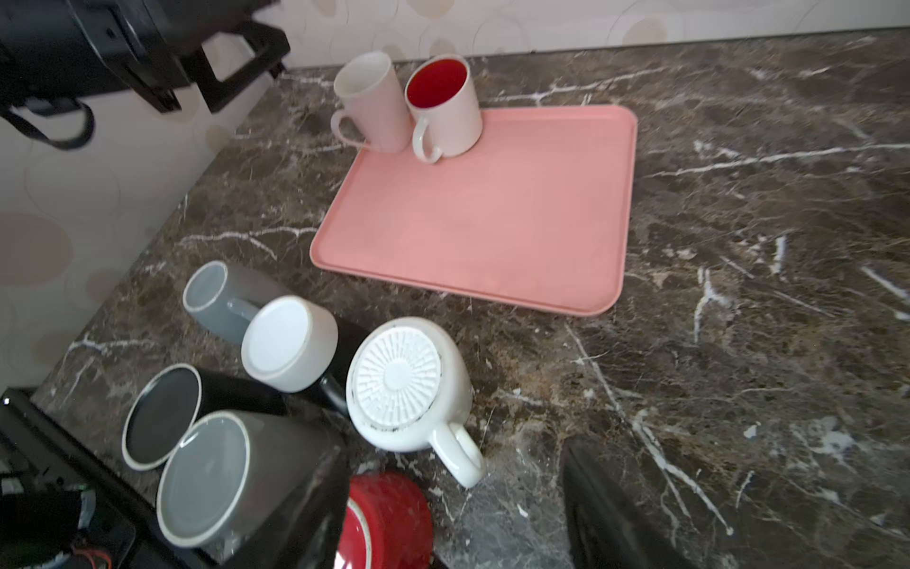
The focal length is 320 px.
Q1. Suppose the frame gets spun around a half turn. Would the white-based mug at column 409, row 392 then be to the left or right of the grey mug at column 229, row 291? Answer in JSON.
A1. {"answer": "left"}

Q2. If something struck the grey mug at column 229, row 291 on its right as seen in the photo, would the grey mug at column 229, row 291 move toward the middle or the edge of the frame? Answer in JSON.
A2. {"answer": "the edge"}

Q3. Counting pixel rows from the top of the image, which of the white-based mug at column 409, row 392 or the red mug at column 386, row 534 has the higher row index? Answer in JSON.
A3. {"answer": "the red mug"}

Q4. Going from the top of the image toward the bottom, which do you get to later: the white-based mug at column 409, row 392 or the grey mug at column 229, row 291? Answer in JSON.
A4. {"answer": "the white-based mug"}

